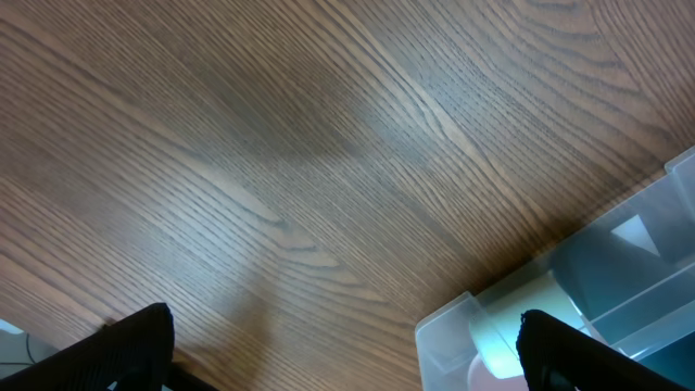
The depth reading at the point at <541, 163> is 304 mm.
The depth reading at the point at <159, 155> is 288 mm.
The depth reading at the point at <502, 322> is 297 mm.
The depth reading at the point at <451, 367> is 370 mm.
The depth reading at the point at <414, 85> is 277 mm.
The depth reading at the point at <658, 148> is 303 mm.
